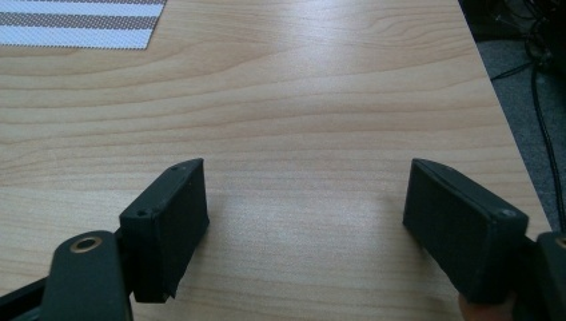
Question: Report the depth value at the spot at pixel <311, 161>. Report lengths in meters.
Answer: The spot at pixel <311, 161> sits about 0.118 m away.

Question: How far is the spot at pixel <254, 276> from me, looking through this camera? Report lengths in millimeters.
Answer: That's 97 mm.

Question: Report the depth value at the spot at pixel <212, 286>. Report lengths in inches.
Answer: Approximately 3.8 in.

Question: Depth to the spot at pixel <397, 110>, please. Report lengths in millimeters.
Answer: Looks like 131 mm.

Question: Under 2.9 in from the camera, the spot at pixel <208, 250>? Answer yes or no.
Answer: no

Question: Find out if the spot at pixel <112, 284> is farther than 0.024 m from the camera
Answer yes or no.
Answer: yes

